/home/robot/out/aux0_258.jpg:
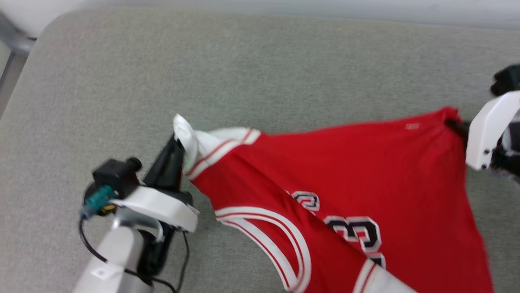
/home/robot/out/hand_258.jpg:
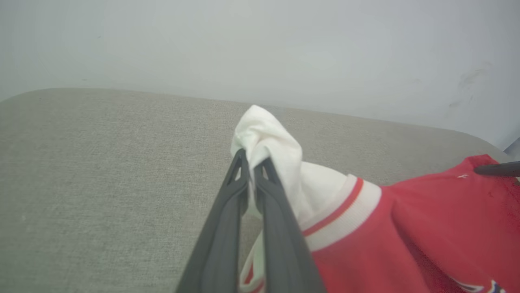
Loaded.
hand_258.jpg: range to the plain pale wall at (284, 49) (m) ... 0.489
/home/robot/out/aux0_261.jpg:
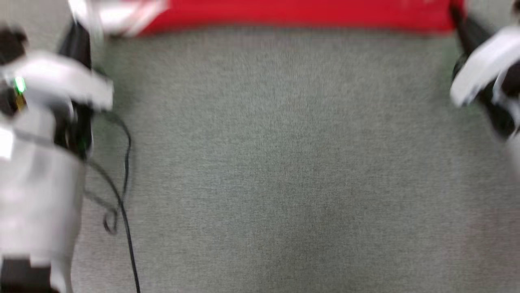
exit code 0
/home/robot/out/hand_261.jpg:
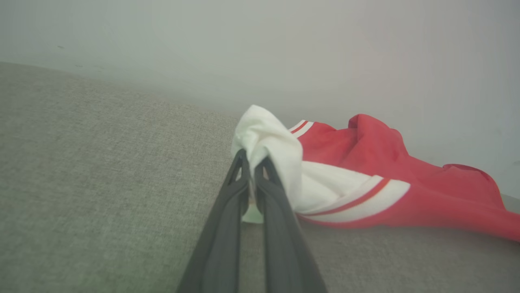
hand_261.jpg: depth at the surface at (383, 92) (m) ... 0.359
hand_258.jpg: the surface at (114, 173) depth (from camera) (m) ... 0.208
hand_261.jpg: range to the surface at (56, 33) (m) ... 0.306
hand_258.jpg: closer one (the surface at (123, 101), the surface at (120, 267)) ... surface at (120, 267)
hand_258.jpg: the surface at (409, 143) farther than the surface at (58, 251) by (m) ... 0.222
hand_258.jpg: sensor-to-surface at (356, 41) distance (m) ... 0.492
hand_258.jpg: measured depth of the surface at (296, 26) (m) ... 0.460
